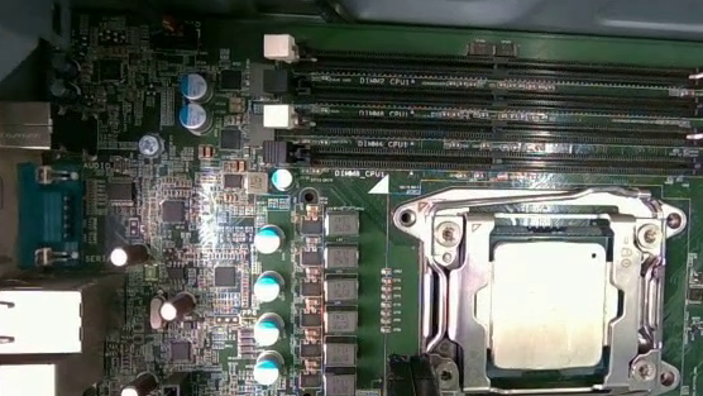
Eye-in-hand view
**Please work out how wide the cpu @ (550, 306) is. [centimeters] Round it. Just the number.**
4

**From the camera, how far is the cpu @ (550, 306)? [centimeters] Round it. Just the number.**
17

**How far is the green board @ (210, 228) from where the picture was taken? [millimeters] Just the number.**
163

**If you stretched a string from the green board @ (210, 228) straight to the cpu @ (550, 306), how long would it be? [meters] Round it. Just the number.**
0.11

